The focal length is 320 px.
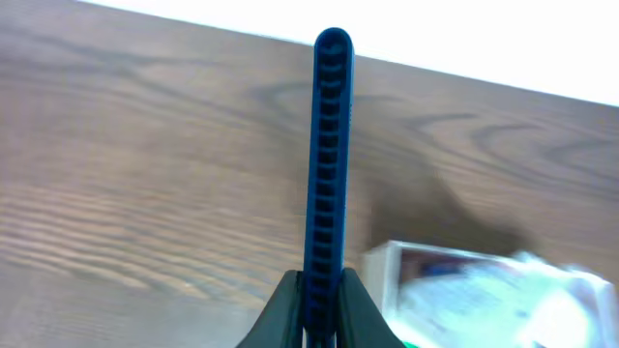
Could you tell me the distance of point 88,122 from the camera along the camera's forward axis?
1.223 ft

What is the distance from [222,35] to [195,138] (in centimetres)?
16.5

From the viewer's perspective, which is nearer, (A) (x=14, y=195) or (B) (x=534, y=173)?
(A) (x=14, y=195)

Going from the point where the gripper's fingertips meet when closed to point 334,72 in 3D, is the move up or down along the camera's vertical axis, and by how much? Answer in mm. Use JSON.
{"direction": "up", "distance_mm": 62}

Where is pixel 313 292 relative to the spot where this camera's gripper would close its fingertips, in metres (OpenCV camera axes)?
(0.001, -0.002, -0.011)

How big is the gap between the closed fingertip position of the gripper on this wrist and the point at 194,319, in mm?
267

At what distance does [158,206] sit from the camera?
345 millimetres

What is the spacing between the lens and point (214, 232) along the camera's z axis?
342 mm

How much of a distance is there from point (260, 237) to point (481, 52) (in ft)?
1.216

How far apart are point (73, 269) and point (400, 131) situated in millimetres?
401

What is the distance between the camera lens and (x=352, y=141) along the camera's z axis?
40.0 centimetres

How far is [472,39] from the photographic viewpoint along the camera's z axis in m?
0.398

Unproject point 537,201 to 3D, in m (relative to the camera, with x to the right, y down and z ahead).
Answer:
(0.287, 0.034, 0.397)

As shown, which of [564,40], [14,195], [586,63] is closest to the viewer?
[14,195]

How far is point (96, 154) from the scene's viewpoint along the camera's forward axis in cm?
35.9

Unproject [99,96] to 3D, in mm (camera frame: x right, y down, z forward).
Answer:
(-265, -98, 387)

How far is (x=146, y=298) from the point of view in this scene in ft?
1.023

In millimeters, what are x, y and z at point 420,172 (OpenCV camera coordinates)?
(135, -3, 394)

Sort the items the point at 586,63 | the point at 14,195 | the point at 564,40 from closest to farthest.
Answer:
the point at 14,195 < the point at 564,40 < the point at 586,63

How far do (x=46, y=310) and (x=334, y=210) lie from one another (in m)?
0.357

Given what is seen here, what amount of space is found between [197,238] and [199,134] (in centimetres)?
12.6

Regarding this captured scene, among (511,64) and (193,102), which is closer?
(193,102)

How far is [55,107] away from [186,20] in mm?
202

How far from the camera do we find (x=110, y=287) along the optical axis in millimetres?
312

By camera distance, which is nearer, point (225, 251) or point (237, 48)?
point (225, 251)

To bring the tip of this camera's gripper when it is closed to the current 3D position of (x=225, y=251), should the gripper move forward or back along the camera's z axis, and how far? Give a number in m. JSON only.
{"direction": "forward", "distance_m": 0.240}

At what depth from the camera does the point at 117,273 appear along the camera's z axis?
317 mm
